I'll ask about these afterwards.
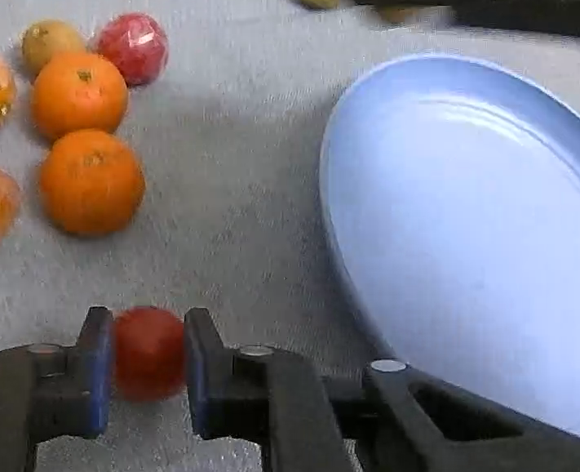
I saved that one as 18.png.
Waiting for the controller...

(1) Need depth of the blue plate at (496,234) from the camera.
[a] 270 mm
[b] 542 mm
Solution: a
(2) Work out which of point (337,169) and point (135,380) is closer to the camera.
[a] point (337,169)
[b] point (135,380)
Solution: b
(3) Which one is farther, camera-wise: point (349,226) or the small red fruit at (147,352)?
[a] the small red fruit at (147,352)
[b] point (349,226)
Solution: b
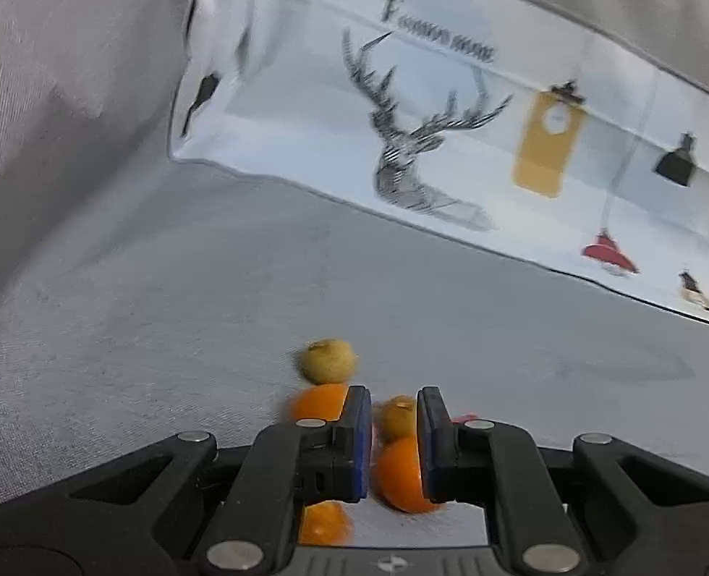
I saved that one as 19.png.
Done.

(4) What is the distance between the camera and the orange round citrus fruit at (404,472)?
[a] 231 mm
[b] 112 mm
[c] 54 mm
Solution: a
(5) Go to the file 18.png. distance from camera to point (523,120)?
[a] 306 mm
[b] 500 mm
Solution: a
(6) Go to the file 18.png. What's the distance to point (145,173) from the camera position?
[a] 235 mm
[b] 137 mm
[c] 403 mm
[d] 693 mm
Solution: a
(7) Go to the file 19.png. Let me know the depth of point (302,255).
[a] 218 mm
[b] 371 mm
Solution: b
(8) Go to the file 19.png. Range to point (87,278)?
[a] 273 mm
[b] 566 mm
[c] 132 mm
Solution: a
